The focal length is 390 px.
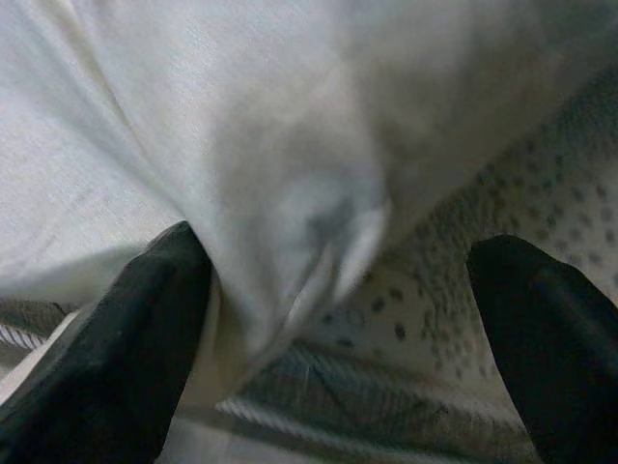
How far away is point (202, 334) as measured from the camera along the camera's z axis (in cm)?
8.4

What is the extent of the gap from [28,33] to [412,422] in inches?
7.98

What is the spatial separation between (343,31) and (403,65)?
1.5cm

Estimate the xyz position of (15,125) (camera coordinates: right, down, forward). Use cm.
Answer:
(-8.0, -2.8, 10.7)

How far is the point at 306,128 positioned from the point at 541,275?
2.05 inches

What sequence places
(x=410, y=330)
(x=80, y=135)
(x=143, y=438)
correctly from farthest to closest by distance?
1. (x=410, y=330)
2. (x=80, y=135)
3. (x=143, y=438)

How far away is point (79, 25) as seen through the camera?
0.087 meters

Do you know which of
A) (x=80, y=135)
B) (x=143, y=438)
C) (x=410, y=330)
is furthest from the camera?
(x=410, y=330)

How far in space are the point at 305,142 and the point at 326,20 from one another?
0.023 m

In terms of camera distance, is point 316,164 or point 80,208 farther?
point 80,208

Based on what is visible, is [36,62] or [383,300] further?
[383,300]

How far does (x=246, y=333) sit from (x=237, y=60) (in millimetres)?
56

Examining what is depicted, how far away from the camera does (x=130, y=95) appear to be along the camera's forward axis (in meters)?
0.079

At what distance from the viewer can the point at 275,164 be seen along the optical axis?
0.248 feet

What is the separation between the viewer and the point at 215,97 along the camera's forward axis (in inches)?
2.85

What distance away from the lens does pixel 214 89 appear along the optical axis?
0.238 feet

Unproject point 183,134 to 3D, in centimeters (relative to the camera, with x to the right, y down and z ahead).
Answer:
(-2.4, -1.7, 7.4)

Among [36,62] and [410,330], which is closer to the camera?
[36,62]

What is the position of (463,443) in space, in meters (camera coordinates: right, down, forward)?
(0.072, 0.100, 0.183)

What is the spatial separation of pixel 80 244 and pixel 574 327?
110 mm

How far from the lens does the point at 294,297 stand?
0.282ft

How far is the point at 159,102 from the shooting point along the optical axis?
3.00 inches

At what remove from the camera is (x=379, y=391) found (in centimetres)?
18.1
